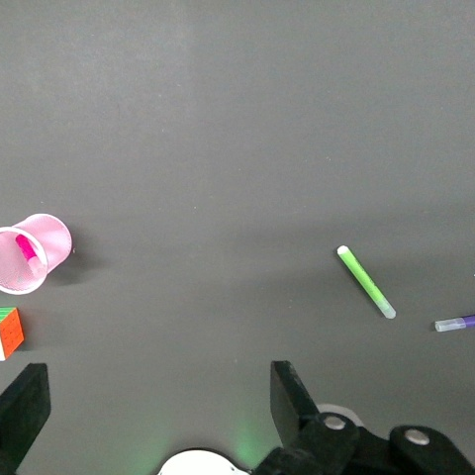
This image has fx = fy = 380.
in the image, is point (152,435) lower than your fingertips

Yes.

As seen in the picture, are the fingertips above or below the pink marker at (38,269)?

In the picture, the fingertips are below the pink marker at (38,269).

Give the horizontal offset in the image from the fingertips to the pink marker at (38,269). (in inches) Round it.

For the pink marker at (38,269): 8 inches left.

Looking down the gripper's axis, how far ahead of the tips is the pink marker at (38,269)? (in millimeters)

360 millimeters ahead.

